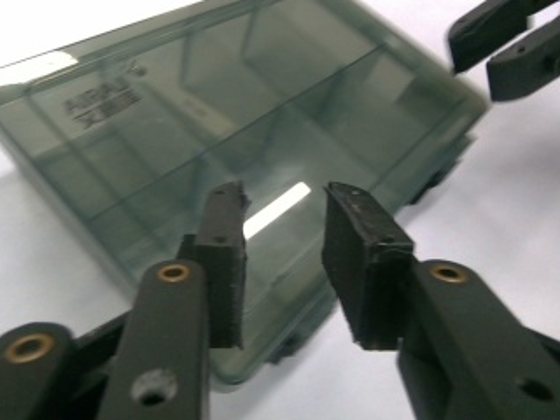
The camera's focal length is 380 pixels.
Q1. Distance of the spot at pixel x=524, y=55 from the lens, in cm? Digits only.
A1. 16.6

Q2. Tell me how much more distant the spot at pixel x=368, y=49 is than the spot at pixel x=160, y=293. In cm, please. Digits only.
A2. 15.5

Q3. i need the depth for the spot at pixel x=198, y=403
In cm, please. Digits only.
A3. 4.6

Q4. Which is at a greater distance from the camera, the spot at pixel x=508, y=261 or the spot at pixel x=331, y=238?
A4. spot at pixel x=508, y=261

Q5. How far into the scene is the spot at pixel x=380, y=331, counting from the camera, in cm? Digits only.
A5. 8.4

